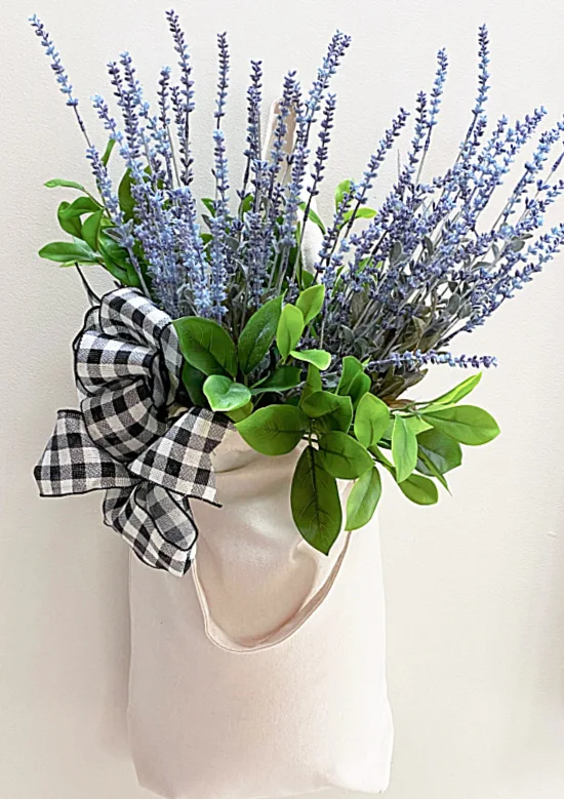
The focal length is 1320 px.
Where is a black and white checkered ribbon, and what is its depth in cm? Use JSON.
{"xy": [134, 432], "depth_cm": 116.1}
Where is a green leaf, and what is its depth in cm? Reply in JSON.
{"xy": [316, 503], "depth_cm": 115.6}
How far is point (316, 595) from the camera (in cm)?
121.8
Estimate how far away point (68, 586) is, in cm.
143.7
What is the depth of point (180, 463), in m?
1.125
